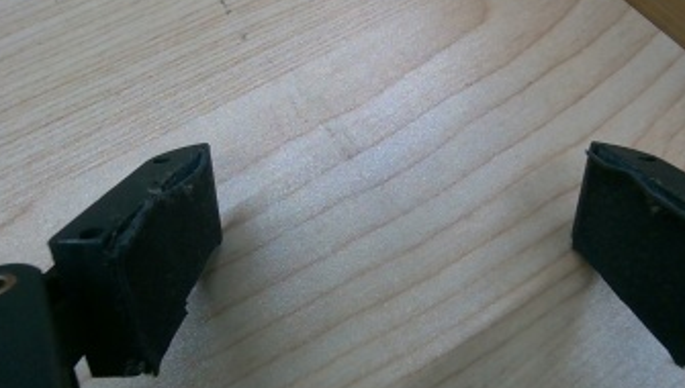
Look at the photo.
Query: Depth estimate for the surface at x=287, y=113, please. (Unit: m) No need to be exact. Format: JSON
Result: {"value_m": 0.11}
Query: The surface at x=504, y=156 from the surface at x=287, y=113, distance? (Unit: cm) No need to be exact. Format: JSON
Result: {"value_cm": 5}
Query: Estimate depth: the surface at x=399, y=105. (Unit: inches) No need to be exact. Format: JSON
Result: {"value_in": 4}
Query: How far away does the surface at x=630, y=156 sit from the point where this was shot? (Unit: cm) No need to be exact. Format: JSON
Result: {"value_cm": 8}
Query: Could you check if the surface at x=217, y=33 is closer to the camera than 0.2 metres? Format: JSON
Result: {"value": true}
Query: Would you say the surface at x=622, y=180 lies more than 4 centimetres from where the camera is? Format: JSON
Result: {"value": true}
